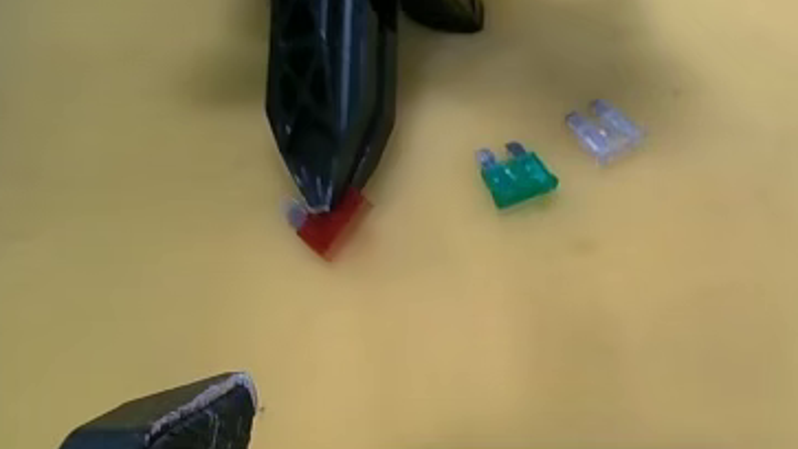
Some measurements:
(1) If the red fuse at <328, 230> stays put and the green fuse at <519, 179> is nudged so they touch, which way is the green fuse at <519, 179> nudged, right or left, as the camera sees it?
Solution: left
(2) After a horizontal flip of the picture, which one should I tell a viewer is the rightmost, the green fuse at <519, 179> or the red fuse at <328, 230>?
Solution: the red fuse
